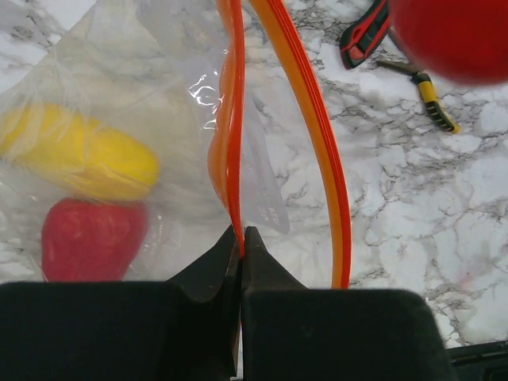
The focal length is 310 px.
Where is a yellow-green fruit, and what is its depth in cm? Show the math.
Pixel: (75, 151)
Opposite edges: (60, 185), (93, 119)
Size in pixels = sqrt((93 - 60)^2 + (185 - 119)^2) = 74 px
Physical size: about 6.6 cm
Depth = focal length * physical size / size in pixels = 310 * 6.6 / 74 = 27.6 cm
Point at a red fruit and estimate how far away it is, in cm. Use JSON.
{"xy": [92, 241], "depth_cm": 25.5}
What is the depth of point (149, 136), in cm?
29.8
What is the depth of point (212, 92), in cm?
31.7
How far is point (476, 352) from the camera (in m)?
0.457
